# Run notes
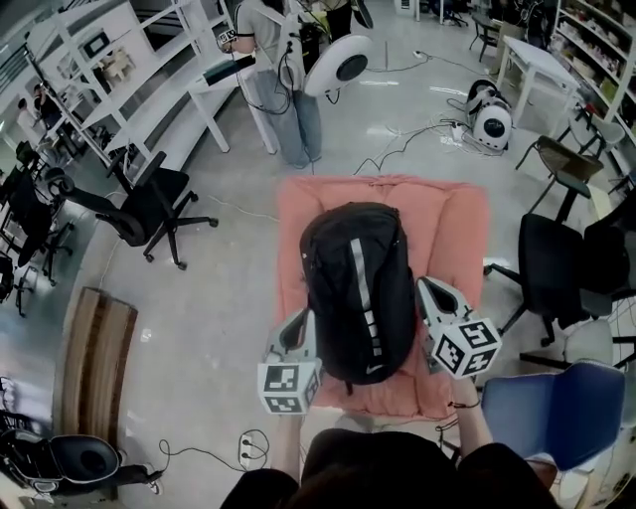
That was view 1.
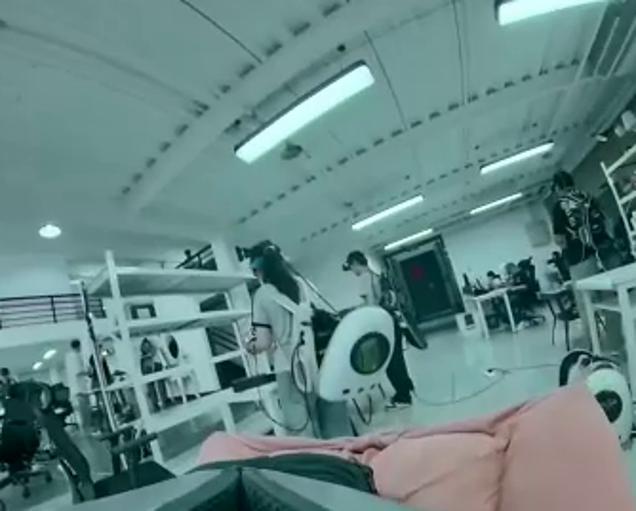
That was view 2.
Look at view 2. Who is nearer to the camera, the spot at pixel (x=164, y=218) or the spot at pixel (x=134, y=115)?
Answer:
The spot at pixel (x=134, y=115).
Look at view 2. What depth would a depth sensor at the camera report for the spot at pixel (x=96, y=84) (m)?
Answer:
1.50 meters.
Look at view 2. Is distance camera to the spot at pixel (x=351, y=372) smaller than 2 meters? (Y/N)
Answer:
Y.
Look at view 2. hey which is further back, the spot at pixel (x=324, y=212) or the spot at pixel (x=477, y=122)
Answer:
The spot at pixel (x=324, y=212).
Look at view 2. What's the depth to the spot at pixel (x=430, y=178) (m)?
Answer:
5.02 meters.
